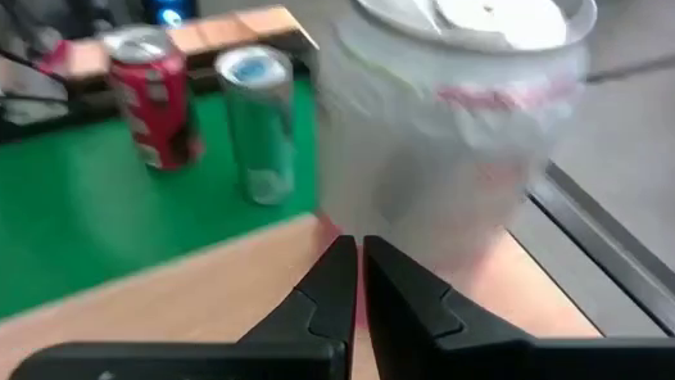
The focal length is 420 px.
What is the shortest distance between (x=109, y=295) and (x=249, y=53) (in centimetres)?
20.7

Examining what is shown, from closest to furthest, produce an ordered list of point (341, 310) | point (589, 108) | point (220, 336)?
point (341, 310) → point (220, 336) → point (589, 108)

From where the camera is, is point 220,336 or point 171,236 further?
point 171,236

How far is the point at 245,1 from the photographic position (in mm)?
2402

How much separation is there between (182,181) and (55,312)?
0.24m

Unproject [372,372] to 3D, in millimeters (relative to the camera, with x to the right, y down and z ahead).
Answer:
(14, 71, 162)

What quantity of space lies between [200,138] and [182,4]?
5.094ft

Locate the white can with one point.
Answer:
[434, 235]

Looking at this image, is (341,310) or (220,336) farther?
(220,336)

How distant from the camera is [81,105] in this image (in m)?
0.44

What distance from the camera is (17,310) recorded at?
30.6 centimetres

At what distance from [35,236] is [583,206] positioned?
164.4 centimetres

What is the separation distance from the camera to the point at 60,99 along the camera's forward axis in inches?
17.23

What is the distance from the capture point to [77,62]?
513 mm

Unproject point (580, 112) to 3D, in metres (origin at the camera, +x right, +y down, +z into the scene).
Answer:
(1.093, -0.351, 1.899)

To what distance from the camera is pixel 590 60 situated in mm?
2193

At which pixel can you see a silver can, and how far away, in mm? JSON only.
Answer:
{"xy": [261, 120], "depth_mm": 311}

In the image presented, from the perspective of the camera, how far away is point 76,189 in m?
0.38

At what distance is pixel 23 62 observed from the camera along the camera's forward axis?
17.26 inches
